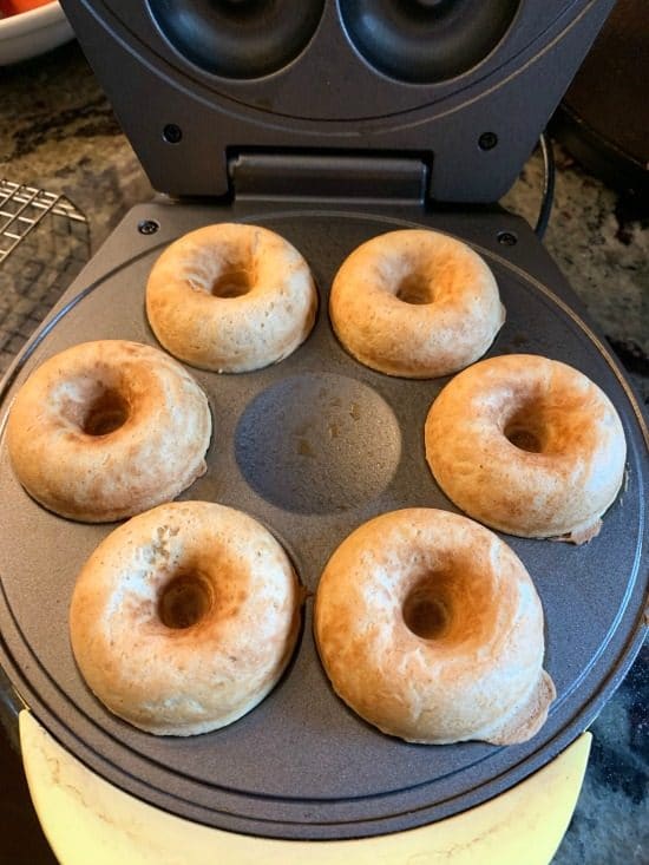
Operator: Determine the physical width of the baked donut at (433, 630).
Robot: about 66 millimeters
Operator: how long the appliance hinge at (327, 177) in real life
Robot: about 74 millimeters
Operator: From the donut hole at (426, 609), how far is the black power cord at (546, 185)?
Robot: about 207 millimeters
